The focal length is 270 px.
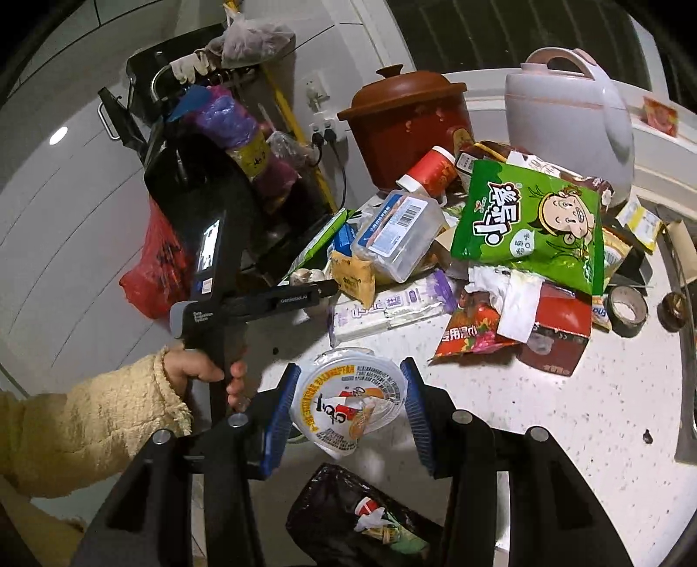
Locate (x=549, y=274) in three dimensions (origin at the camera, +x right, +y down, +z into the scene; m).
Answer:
(0.144, -0.021, 0.156)

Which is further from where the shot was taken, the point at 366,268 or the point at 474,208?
the point at 366,268

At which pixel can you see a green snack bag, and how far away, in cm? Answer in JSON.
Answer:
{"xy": [527, 227], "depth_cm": 16.5}

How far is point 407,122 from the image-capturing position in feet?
1.049

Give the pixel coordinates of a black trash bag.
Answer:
[366, 519]

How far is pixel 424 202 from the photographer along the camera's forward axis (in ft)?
0.777

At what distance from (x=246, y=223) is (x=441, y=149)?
0.272 meters

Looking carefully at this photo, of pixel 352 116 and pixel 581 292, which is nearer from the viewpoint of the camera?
pixel 581 292

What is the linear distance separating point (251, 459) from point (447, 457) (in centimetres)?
5.8

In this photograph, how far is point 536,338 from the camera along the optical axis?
6.02 inches

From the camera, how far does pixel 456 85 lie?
285 millimetres

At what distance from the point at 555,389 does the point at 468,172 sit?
240mm

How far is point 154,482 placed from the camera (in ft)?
0.143

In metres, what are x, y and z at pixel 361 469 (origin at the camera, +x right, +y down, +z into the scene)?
(0.008, 0.125, 0.174)

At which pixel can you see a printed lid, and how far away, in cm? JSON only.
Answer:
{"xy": [348, 397], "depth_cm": 10.9}

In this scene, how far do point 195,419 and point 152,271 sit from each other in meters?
0.927

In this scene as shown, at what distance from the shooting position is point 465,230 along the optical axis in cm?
19.9

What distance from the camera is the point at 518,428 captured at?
0.490ft

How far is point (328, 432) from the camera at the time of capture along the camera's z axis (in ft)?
0.352

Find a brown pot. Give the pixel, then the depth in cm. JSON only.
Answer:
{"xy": [409, 127], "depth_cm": 32.4}

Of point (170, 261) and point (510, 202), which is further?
point (170, 261)
